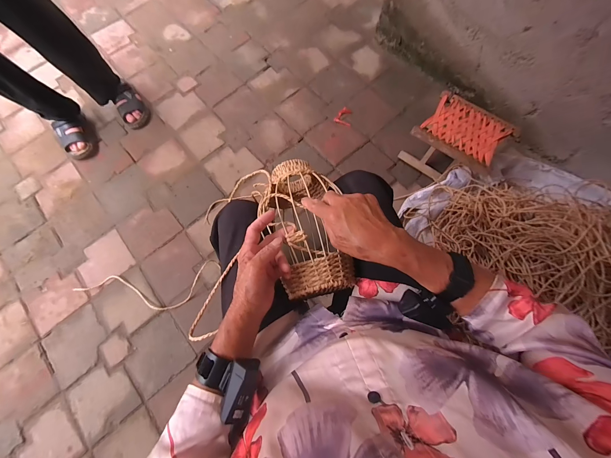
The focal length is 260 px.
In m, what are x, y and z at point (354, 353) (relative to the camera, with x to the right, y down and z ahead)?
(0.056, 0.144, 0.299)

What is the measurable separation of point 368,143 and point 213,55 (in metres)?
0.909

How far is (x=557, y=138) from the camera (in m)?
1.016

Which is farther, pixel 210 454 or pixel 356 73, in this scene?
pixel 356 73

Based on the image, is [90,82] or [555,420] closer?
[555,420]

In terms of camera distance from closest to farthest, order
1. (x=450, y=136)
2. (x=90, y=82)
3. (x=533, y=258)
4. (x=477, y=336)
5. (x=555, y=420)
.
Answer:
(x=555, y=420), (x=477, y=336), (x=533, y=258), (x=450, y=136), (x=90, y=82)

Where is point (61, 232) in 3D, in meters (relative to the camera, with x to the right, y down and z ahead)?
(-0.984, 0.013, 1.047)

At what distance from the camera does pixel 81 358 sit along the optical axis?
88.3 centimetres

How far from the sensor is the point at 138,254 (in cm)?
99.3

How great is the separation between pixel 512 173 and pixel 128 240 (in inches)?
61.25

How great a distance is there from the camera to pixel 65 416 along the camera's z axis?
2.744 feet

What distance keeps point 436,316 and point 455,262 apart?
73 mm

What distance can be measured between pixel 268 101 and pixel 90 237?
941mm

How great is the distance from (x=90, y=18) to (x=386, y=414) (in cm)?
214.2

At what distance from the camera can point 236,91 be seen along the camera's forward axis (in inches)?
48.38

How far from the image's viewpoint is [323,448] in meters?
0.204

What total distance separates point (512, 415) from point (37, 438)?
1305 millimetres

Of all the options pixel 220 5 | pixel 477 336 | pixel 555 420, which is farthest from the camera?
pixel 220 5

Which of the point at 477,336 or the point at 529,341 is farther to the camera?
the point at 477,336

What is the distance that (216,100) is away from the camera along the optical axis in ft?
3.974

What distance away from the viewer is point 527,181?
1.043 m

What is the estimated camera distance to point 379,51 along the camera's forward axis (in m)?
1.296

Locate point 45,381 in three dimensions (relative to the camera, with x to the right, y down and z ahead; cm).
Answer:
(-87.1, 51.2, 87.1)
